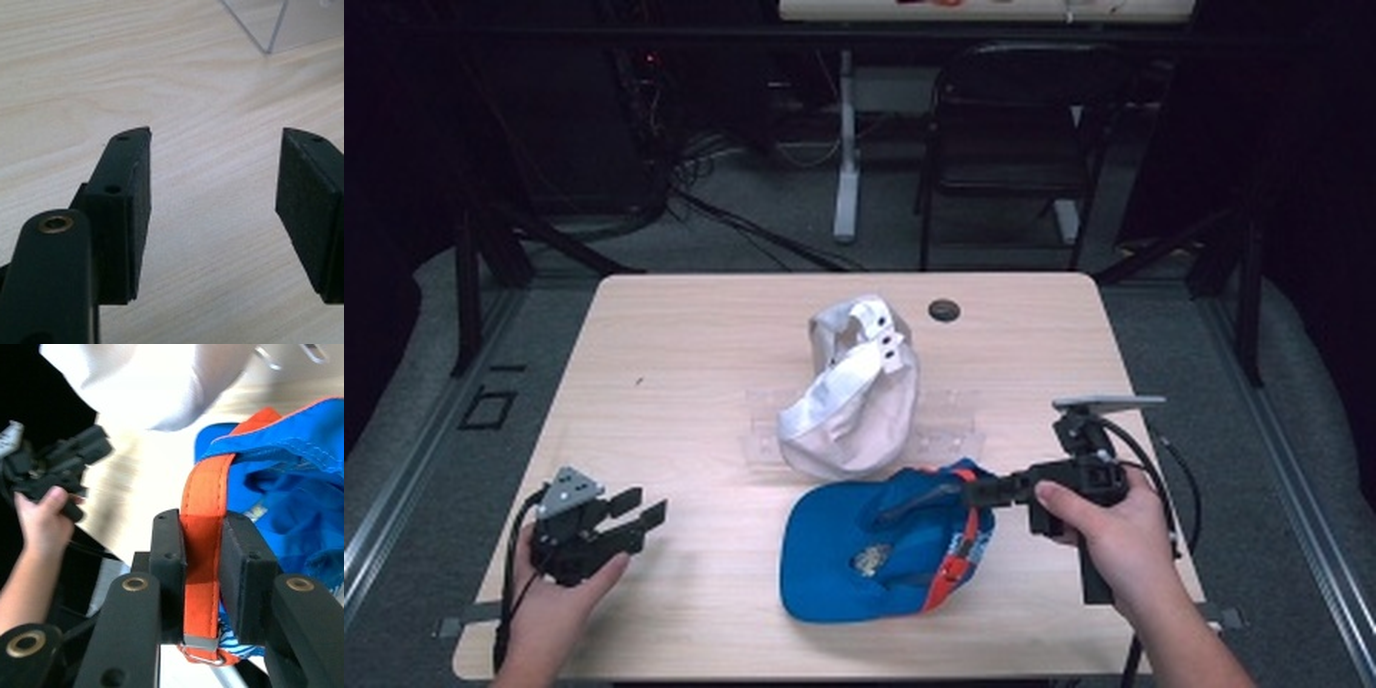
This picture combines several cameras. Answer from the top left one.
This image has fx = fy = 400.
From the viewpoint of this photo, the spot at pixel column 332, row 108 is 20.2cm away.
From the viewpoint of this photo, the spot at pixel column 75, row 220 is 7.6cm away.
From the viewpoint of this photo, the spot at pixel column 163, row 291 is 14.6cm away.
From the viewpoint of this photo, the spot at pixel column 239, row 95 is 20.1cm away.
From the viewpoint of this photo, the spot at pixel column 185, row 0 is 23.9cm away.
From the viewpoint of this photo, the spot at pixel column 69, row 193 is 16.5cm away.
